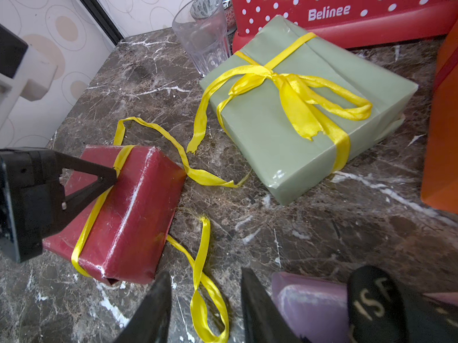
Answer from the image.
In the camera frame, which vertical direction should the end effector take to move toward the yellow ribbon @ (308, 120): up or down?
up
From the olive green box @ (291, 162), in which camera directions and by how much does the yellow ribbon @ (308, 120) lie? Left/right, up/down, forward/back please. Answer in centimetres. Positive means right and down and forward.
1.4, -3.3, -0.1
